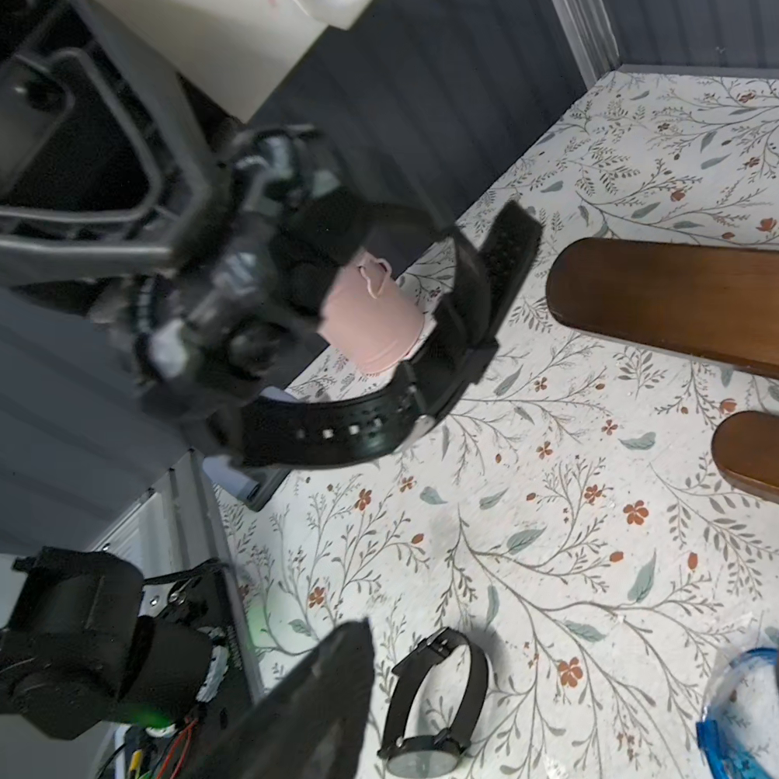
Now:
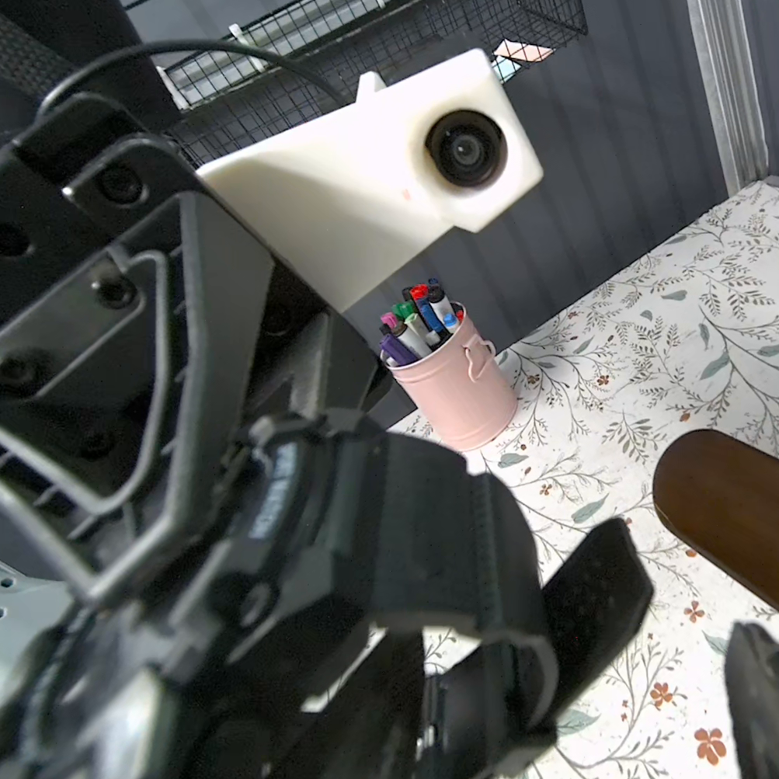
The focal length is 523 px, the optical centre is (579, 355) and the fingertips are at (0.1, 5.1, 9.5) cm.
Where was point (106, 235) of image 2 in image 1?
[5, 46]
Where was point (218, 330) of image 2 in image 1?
[165, 93]
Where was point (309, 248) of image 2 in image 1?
[196, 62]
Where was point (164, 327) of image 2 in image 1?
[114, 101]
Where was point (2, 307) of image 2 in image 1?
out of view
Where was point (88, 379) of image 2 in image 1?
[48, 170]
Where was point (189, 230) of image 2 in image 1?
[95, 23]
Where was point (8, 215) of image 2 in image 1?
out of view
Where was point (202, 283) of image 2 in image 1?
[133, 61]
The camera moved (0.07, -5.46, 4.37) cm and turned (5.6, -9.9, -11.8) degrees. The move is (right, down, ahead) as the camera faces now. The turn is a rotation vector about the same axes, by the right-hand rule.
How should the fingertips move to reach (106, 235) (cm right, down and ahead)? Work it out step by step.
In image 1: (5, 46)
Lens distortion: small, but non-square pixels can throw off triangulation
Estimated depth ≈ 10.6 cm
Right of the camera = (x - centre x) * depth / focal length = (106 - 579) * 10.6 / 523 = -9.6 cm
Down from the camera = (y - centre y) * depth / focal length = (235 - 355) * 10.6 / 523 = -2.4 cm
Offset = (right, down, depth) - fingertips = (-9.6, -2.4, 10.6) - (0.1, 5.1, 9.5) = (-9.7, -7.5, 1.1) cm
Would the fingertips close on that exact spot? no
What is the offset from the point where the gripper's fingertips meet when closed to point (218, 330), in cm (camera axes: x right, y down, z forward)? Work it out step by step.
In image 1: (165, 93)
Lens distortion: small, but non-square pixels can throw off triangulation
Estimated depth ≈ 8.8 cm
Right of the camera = (x - centre x) * depth / focal length = (218 - 579) * 8.8 / 523 = -6.1 cm
Down from the camera = (y - centre y) * depth / focal length = (330 - 355) * 8.8 / 523 = -0.4 cm
Offset = (right, down, depth) - fingertips = (-6.1, -0.4, 8.8) - (0.1, 5.1, 9.5) = (-6.2, -5.5, -0.7) cm
Would the fingertips close on that exact spot? no
